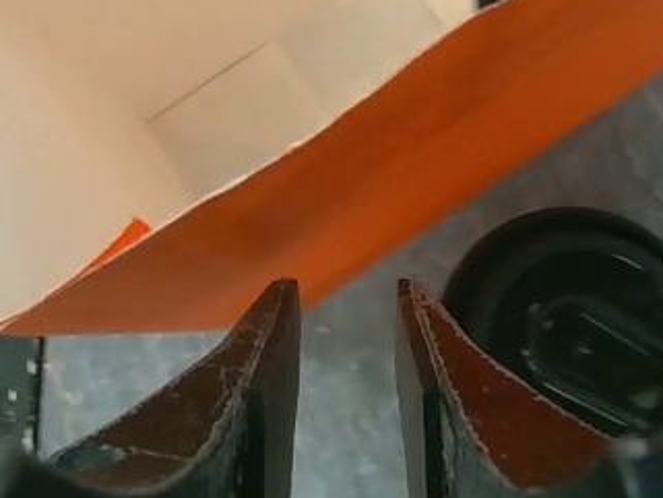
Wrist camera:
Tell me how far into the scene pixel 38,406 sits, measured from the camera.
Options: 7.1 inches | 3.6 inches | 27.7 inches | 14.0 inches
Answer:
14.0 inches
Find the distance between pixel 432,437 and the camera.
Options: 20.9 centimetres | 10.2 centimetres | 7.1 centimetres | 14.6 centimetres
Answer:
10.2 centimetres
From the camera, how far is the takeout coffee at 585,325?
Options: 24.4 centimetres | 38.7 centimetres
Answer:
24.4 centimetres
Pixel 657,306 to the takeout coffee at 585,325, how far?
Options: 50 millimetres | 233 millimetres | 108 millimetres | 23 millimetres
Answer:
23 millimetres
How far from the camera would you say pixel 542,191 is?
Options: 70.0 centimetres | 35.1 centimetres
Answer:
35.1 centimetres
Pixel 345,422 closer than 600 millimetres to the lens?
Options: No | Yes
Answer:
Yes
